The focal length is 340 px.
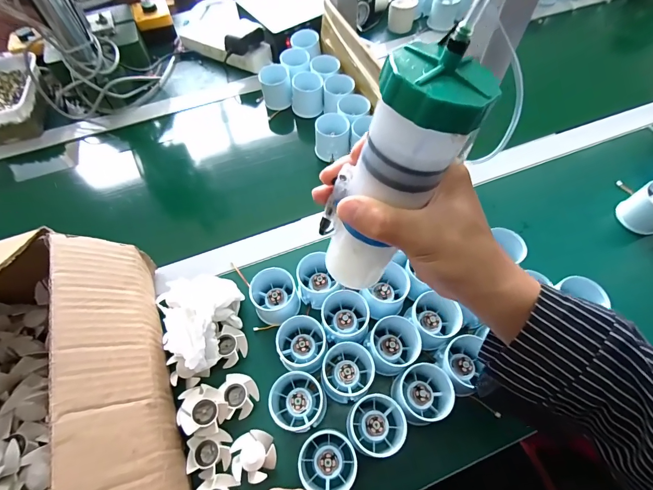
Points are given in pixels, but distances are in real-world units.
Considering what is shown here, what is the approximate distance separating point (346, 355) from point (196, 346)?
0.527 ft

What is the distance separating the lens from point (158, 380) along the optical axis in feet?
1.109

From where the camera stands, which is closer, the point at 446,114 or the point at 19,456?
the point at 446,114

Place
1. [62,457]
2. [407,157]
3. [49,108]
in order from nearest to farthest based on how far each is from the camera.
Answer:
[407,157] → [62,457] → [49,108]

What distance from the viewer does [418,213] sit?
21.4cm

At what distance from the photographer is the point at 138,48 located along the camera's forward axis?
652 mm

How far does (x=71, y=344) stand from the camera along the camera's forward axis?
29.0 centimetres

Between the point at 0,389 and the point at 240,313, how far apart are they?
235 mm

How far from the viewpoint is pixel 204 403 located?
0.347 m

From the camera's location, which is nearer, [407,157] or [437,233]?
[407,157]

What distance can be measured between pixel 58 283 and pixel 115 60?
18.78 inches

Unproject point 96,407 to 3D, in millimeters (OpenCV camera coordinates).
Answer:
(-188, 133, 279)

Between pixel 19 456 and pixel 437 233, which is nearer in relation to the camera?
pixel 437 233

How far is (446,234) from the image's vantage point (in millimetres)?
216

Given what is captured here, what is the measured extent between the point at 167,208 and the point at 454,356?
31.18 inches

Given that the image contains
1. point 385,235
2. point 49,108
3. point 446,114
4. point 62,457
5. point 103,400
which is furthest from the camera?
point 49,108

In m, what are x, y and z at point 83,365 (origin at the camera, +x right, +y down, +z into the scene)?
(-0.206, 0.102, 0.290)

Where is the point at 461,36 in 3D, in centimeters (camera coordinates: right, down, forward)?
(6.2, -9.5, 15.7)

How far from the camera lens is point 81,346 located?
0.969 ft

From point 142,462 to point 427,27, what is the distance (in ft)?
2.916

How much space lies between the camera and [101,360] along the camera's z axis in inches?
11.92

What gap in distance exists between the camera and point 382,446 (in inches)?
13.48

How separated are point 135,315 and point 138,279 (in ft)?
0.145
